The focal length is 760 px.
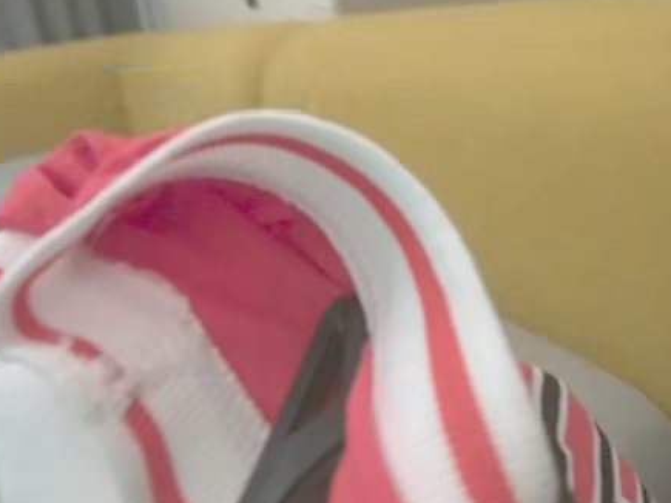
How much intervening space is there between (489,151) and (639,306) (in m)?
0.27

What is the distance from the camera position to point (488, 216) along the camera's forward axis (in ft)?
3.01

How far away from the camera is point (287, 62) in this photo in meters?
1.43

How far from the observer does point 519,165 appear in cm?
84.3

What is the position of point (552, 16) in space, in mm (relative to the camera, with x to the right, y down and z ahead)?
(249, -269, 846)

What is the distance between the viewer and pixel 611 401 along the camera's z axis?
2.222ft

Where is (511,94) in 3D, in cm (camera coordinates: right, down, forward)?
(19.9, -17.7, 84.1)

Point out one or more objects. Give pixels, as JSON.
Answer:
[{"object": "garment", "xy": [216, 289]}]

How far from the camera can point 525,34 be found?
85.0 centimetres

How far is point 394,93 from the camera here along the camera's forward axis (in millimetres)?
1067

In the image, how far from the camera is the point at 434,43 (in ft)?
3.31

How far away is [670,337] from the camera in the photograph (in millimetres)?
699
